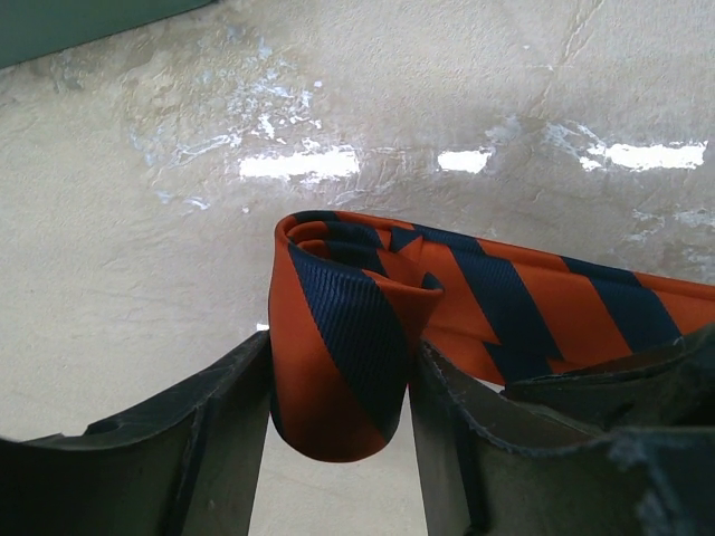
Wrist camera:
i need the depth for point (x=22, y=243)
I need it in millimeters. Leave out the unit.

215

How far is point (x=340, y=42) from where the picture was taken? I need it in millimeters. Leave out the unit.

177

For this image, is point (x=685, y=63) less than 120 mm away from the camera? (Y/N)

N

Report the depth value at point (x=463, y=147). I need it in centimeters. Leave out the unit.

17.6

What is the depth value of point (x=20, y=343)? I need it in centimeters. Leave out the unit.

22.5

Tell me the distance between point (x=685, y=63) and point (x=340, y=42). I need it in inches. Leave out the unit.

5.1

